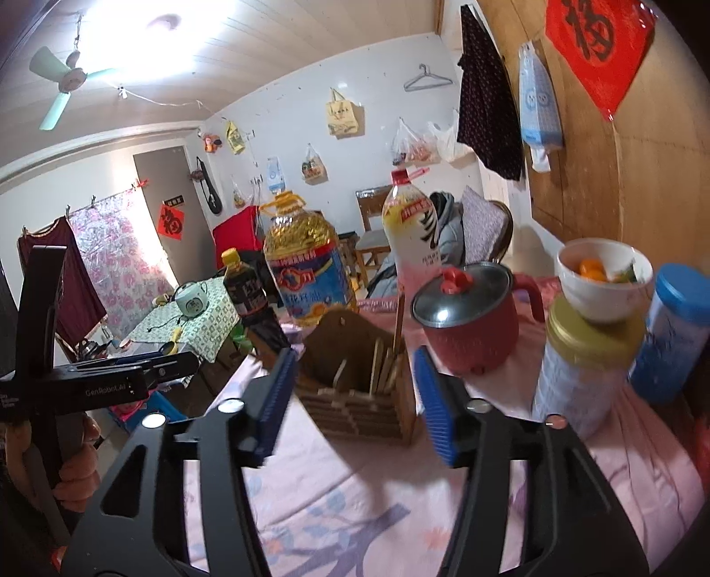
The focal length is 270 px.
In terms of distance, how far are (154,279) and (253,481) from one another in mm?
2511

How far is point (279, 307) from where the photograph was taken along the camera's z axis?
2613 millimetres

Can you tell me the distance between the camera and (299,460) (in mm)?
342

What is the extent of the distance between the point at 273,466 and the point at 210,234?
3152 mm

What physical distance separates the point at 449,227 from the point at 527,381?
0.815m

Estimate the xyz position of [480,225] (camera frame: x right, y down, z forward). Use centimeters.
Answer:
(46.1, -21.8, 92.3)

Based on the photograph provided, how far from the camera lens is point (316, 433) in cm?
38.5

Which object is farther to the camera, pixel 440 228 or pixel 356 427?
pixel 440 228

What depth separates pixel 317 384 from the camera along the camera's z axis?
33.0 centimetres

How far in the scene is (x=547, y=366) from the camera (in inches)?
9.86

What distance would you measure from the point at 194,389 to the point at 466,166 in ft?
9.415

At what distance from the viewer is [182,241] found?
8.183ft

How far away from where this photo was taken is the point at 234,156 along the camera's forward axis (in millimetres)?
2530

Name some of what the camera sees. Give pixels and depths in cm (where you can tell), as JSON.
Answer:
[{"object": "blue-lidded jar", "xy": [674, 333]}, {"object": "holder", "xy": [368, 400], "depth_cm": 29.3}, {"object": "glass lid", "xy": [465, 320]}, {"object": "gold-lidded tin", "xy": [581, 369], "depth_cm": 19.1}, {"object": "white bowl", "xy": [603, 280]}]

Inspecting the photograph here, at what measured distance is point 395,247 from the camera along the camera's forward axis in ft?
1.668

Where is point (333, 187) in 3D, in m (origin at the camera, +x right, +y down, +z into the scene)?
(-0.217, -0.923, 2.486)

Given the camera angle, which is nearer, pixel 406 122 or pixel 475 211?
pixel 475 211

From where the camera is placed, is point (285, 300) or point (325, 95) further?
point (325, 95)
